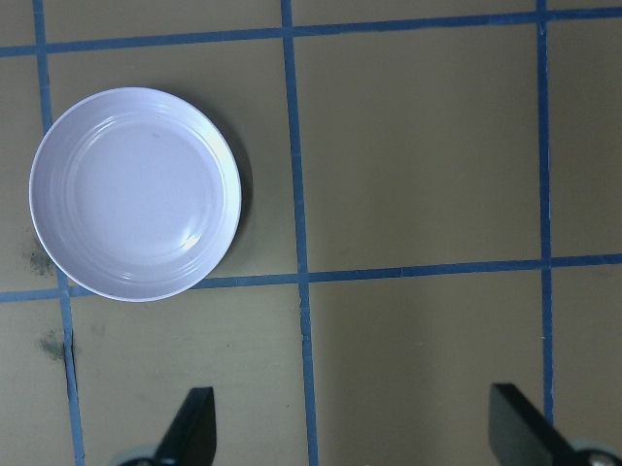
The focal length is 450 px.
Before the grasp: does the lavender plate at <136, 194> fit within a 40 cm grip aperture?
yes
